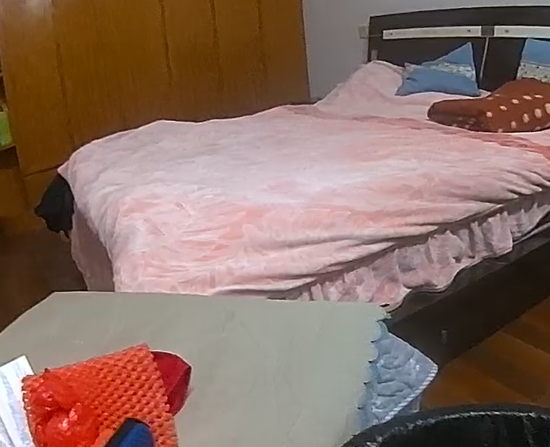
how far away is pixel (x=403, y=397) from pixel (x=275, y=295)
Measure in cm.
34 centimeters
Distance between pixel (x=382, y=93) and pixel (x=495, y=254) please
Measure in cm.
151 centimeters
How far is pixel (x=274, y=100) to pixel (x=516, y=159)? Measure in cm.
281 centimeters
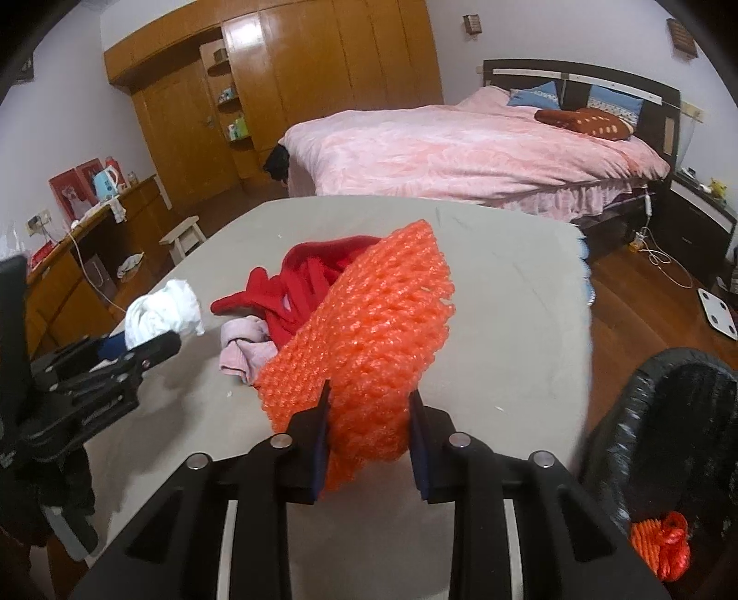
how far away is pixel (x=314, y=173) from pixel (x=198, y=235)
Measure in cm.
138 centimeters
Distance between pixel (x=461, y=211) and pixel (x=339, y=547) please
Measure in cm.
37 centimeters
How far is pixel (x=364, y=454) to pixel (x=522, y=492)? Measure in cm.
5 centimeters
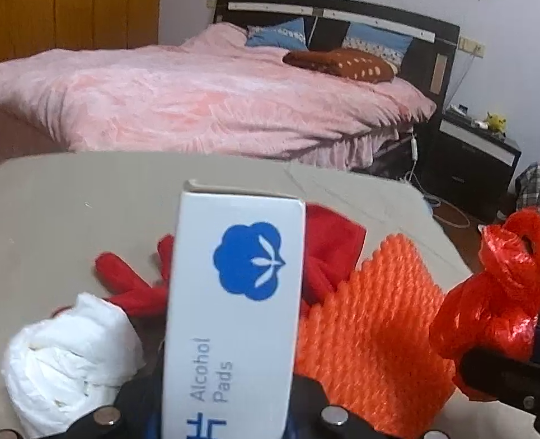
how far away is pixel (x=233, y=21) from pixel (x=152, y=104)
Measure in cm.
243 centimeters
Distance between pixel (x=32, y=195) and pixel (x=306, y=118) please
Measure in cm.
66 centimeters
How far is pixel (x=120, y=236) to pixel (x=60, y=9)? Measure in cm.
314 centimeters
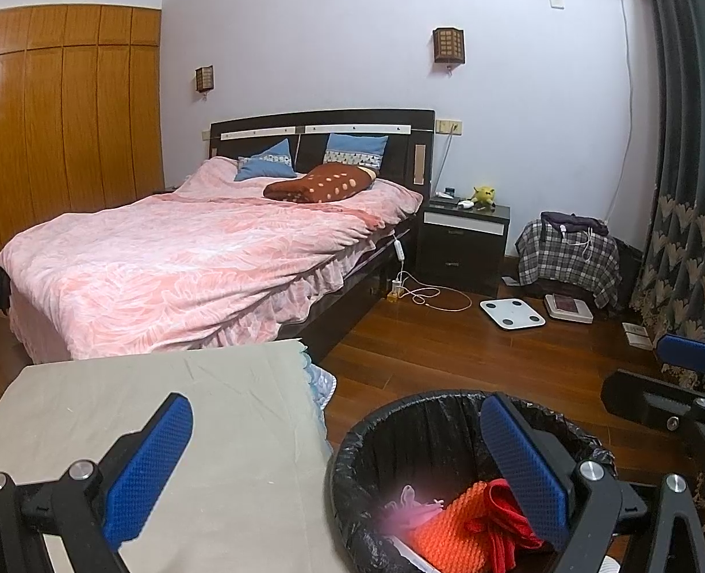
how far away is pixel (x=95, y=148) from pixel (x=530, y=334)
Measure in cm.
370 centimeters
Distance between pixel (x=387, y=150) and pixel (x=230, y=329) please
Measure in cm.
171 centimeters
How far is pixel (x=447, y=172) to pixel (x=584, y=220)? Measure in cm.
91 centimeters
